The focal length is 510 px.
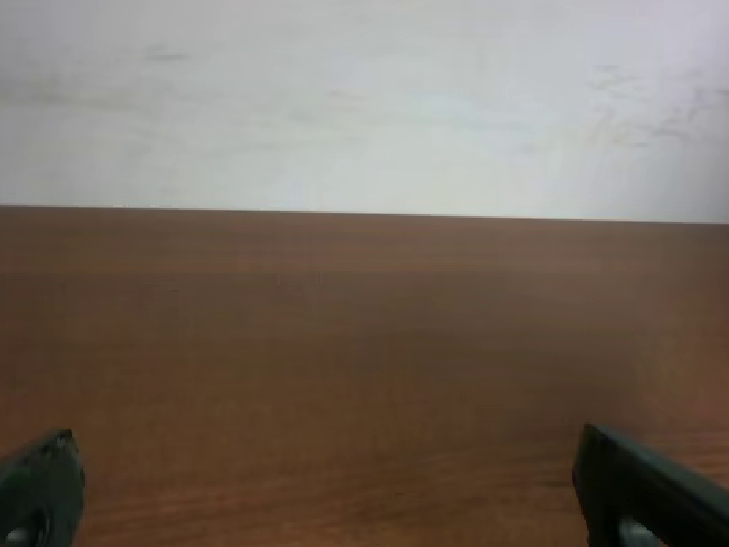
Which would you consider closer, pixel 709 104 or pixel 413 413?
pixel 413 413

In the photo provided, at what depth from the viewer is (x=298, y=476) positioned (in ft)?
0.99

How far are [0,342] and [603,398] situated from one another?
1.506 feet

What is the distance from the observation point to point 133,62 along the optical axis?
0.51 meters

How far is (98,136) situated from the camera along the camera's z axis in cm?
53.6

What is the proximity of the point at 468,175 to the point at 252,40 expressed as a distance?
0.31 m

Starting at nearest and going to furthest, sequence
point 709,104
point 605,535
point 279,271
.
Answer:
point 605,535 → point 279,271 → point 709,104

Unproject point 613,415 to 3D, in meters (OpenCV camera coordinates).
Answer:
(0.185, 0.106, 0.393)

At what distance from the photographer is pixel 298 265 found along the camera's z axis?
1.715 feet

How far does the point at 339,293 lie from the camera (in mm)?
486

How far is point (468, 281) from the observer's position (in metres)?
0.55

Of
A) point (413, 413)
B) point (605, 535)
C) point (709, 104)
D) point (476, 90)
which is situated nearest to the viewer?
point (605, 535)

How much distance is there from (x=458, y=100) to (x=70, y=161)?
452mm

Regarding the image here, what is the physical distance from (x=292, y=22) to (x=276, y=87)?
0.223 feet

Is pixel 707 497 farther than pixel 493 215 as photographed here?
No

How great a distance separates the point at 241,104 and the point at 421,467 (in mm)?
426

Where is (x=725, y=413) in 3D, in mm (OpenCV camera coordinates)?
(282, 110, 416)

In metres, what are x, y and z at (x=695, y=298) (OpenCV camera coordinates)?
(0.367, 0.028, 0.589)

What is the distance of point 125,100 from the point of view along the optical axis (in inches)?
20.72

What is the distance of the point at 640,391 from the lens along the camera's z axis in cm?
42.3

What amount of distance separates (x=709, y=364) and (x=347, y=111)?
44.2cm

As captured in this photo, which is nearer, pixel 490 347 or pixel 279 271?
pixel 490 347

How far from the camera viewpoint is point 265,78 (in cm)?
55.2
